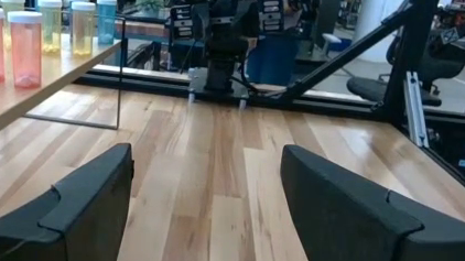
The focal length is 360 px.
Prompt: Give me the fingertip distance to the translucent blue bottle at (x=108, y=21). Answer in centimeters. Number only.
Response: 42.8

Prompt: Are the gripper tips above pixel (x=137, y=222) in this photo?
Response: yes

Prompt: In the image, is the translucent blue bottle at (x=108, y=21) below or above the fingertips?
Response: above

